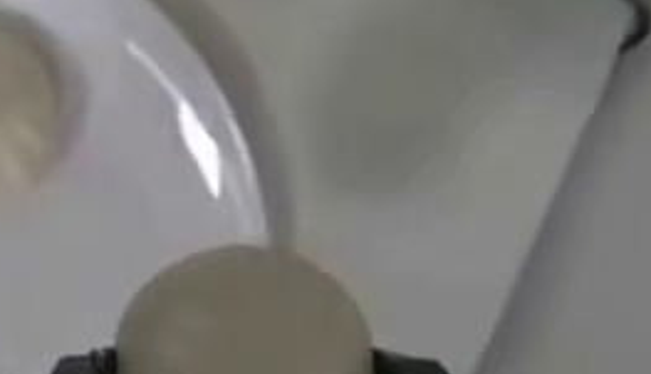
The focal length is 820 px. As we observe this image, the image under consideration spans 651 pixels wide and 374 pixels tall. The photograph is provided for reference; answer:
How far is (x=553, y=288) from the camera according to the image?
0.47 metres

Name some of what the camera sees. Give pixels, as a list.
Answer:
- held baozi (238, 345)

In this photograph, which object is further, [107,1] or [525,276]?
[525,276]

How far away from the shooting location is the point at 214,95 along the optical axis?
0.38 meters

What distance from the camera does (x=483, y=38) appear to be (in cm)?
45.5

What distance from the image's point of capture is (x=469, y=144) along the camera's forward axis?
452 mm

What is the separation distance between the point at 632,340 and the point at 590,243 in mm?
63

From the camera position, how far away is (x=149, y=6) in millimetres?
360

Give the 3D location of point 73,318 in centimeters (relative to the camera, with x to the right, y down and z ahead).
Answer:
(-11.6, 6.0, 36.5)

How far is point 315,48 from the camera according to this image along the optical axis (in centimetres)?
41.5

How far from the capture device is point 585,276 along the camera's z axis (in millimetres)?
474

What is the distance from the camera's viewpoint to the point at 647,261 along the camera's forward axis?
19.37 inches

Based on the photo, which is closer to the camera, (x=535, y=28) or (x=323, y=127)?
(x=323, y=127)

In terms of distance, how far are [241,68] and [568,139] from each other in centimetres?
19.4

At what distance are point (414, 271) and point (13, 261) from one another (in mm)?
204

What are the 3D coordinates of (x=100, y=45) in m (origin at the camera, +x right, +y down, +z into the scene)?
(-0.102, -0.063, 0.358)

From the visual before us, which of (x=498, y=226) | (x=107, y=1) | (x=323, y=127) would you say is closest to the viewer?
(x=107, y=1)

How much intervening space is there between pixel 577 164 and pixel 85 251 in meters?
0.27
